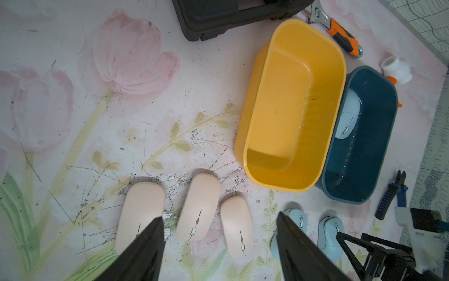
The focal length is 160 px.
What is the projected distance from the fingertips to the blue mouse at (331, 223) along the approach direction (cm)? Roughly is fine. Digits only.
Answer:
18
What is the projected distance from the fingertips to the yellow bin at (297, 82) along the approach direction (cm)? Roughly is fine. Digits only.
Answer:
27
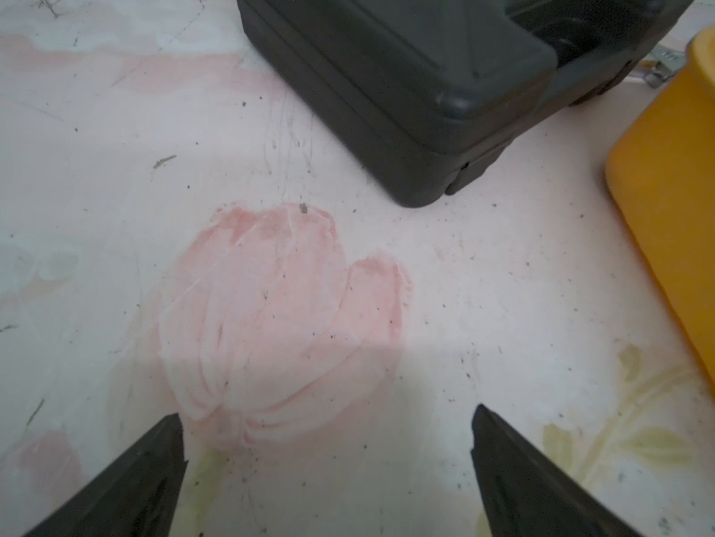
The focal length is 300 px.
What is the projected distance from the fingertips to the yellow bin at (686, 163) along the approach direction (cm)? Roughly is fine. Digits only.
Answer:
7
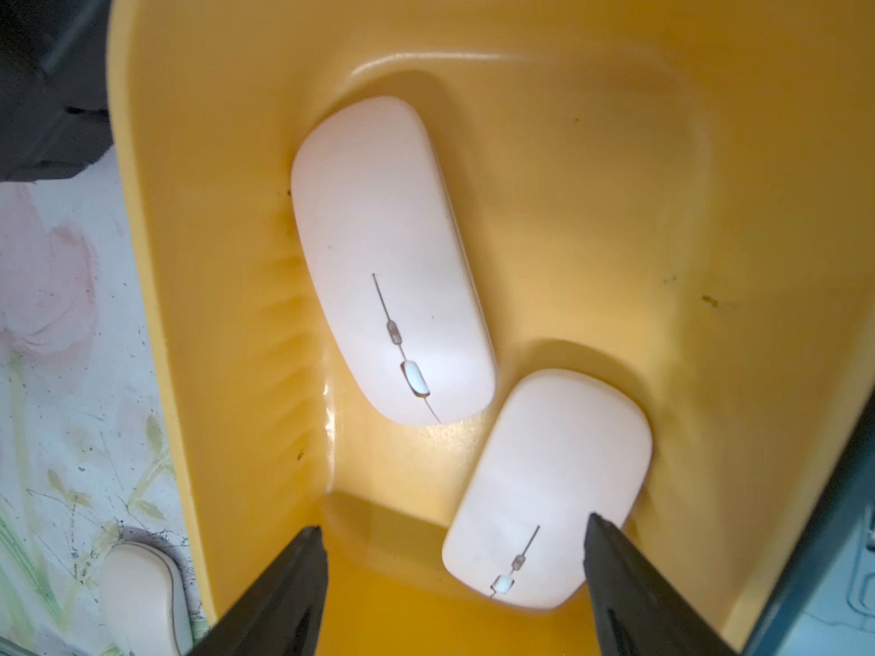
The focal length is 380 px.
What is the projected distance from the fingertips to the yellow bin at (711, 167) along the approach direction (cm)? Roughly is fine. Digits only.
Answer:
5
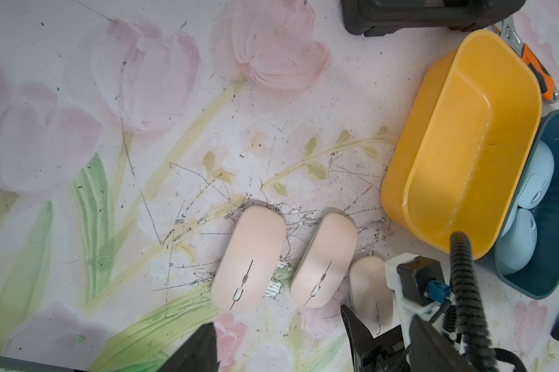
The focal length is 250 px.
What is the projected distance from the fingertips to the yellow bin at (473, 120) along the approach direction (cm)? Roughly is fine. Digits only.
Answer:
32
